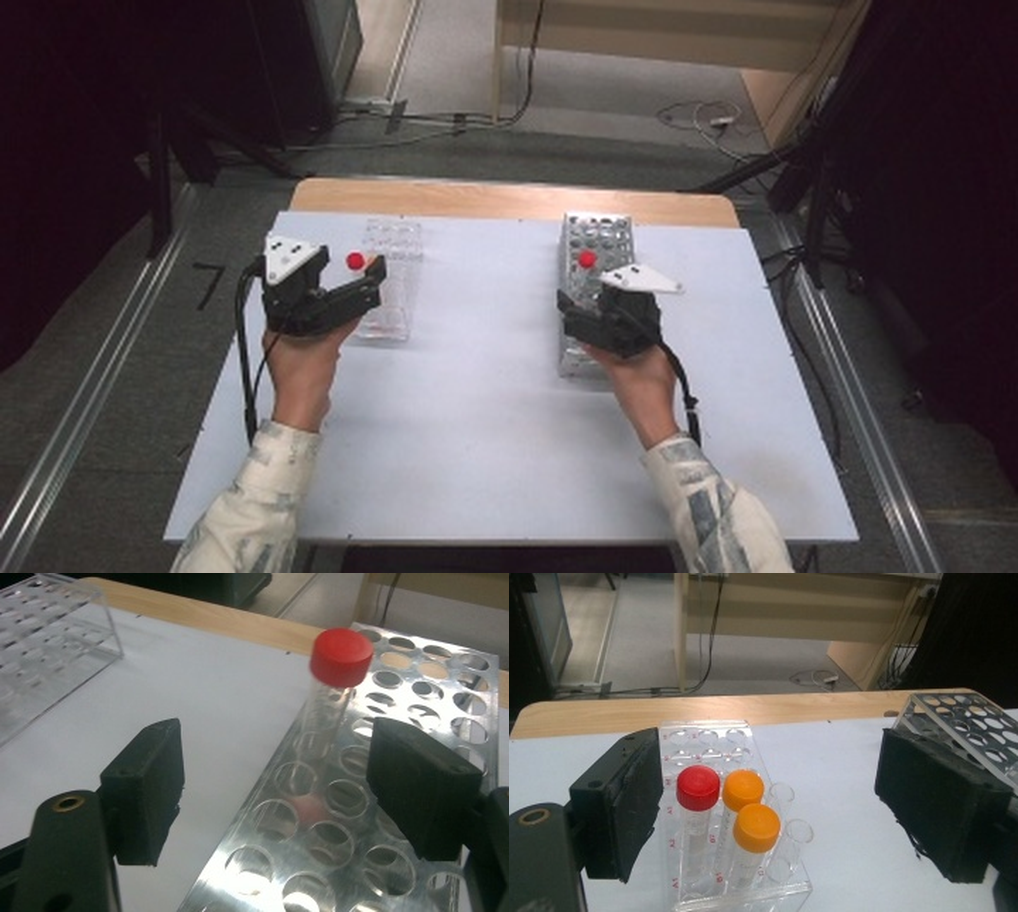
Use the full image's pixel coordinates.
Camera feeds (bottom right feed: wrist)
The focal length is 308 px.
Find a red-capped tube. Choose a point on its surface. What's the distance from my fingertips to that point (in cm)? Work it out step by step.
Where the fingertips would meet: pixel (765, 748), depth ≈ 11.2 cm
Red-capped tube: pixel (697, 786), depth ≈ 14.6 cm
Ahead = object depth - fingertip depth = 14.6 - 11.2 = 3.4 cm
Right of the fingertips ≈ -2.9 cm
Down from the fingertips ≈ 1.9 cm
Total distance = √(ahead² + right² + down²) = √(3.4² + (-2.9)² + 1.9²) = 4.9 cm
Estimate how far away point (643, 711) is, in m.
0.42
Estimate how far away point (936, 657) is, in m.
1.32
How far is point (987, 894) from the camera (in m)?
0.26
